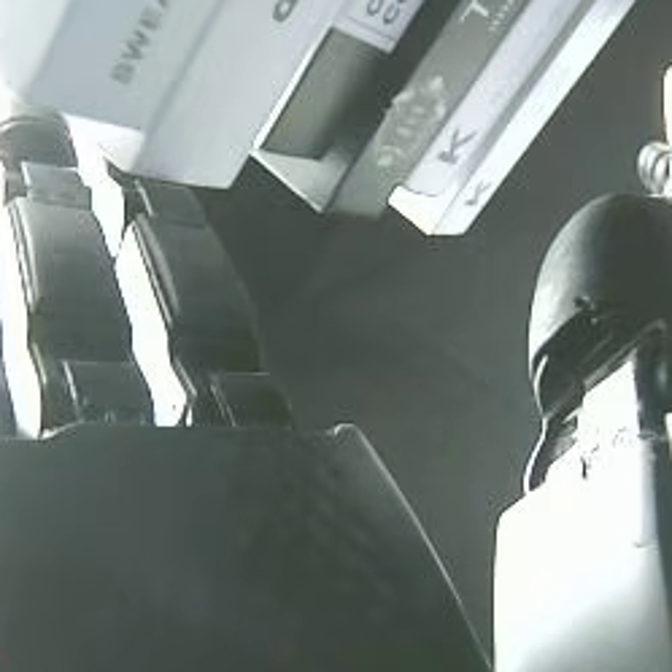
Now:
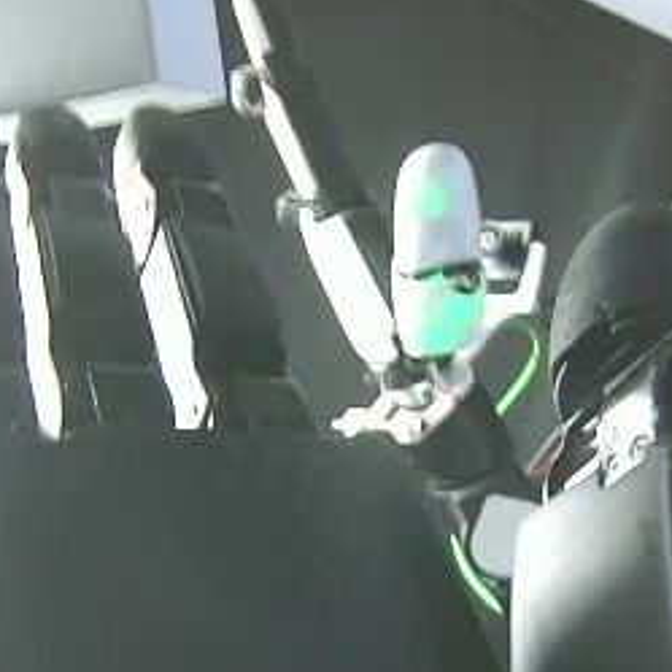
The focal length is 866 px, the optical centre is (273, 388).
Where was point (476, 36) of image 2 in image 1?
out of view
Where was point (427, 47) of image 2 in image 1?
out of view
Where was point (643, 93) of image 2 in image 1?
out of view
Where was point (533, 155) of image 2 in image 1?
out of view
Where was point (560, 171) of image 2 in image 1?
out of view
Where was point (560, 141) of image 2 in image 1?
out of view
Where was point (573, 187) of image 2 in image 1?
out of view
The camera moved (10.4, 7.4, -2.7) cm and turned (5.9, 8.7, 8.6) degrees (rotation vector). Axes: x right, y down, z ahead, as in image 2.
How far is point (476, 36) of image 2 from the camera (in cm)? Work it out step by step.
Match in image 1: out of view, so can't triangulate
Depth by eye ≈ 87.7 cm
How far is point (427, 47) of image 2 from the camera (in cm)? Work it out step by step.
Match in image 1: out of view, so can't triangulate
Depth by eye ≈ 88.2 cm
